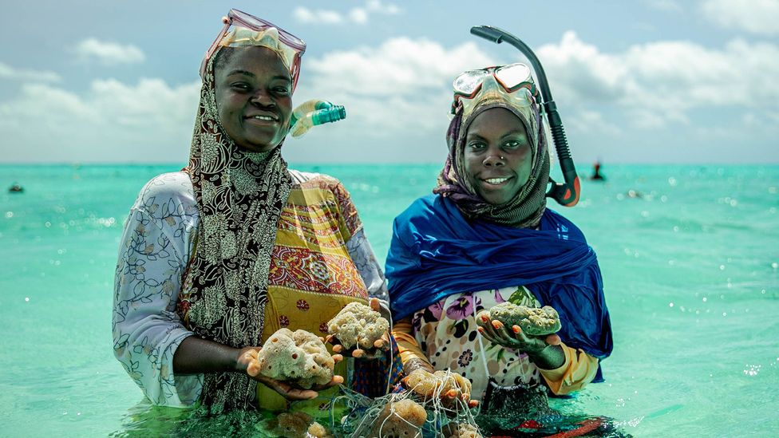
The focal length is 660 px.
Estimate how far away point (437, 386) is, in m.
2.494
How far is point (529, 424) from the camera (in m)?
3.117
